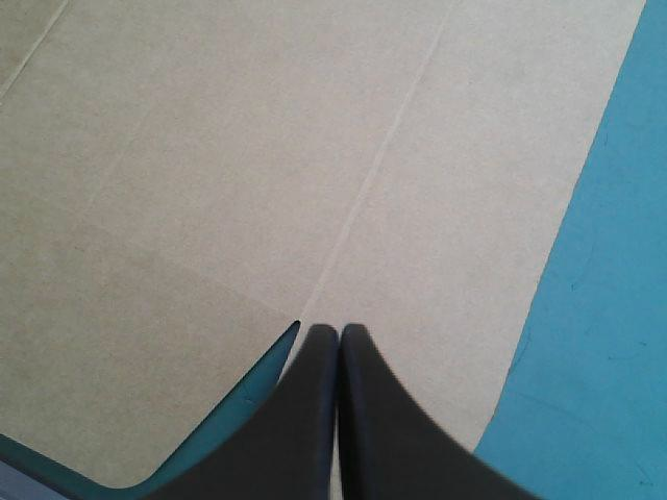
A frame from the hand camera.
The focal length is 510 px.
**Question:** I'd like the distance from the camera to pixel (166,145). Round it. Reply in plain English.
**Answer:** Its depth is about 27 centimeters.

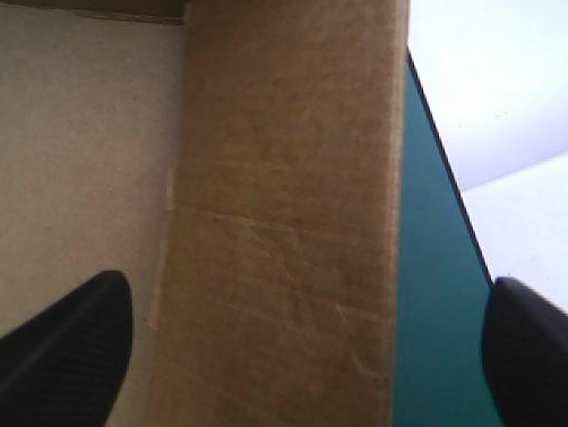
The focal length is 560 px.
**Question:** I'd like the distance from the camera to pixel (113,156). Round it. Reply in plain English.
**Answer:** Its depth is about 23 centimeters.

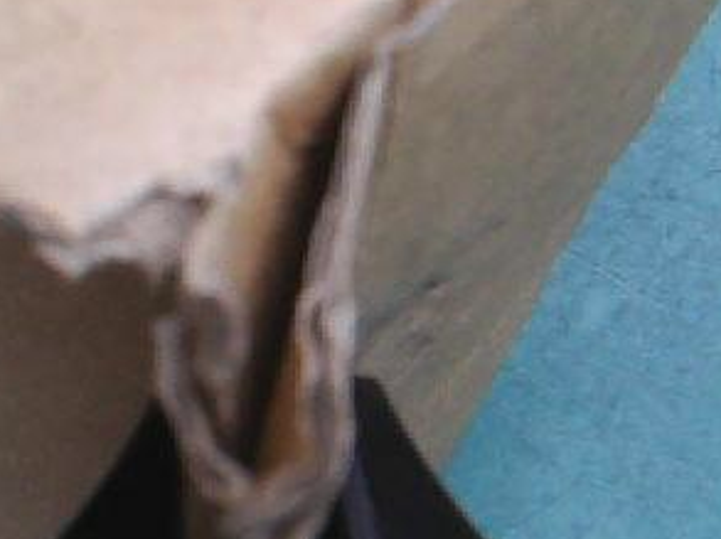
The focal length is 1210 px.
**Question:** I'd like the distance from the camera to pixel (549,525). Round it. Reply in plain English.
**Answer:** Its depth is about 26 centimeters.

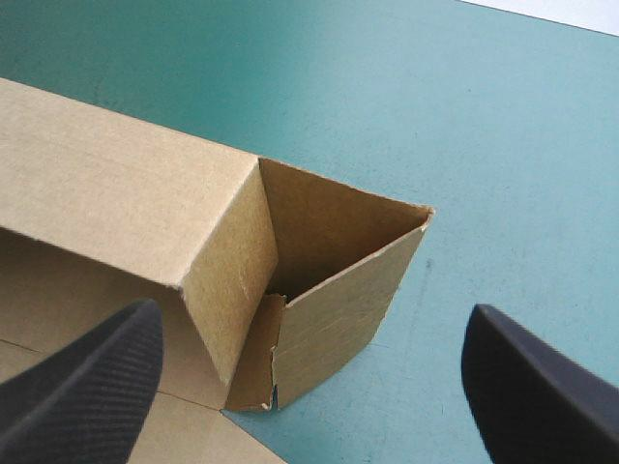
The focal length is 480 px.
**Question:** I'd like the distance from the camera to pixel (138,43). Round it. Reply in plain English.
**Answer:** Its depth is about 55 centimeters.

